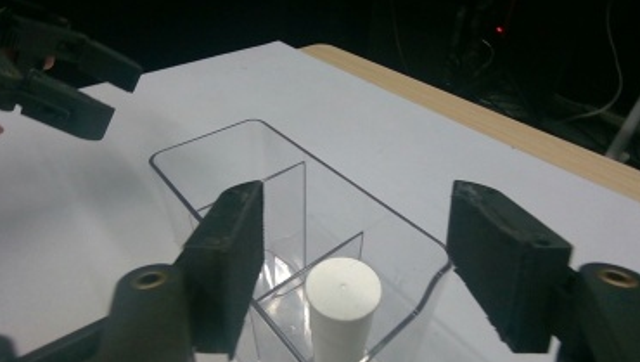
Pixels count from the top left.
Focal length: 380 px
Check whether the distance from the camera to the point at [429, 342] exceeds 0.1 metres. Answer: yep
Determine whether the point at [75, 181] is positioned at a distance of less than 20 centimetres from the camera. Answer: nope
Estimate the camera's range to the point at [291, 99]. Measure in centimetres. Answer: 46.9 centimetres
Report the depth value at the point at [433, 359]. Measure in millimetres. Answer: 206 millimetres
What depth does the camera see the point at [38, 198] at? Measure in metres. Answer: 0.308 metres
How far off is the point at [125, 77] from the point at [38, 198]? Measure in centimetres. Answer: 12.4 centimetres
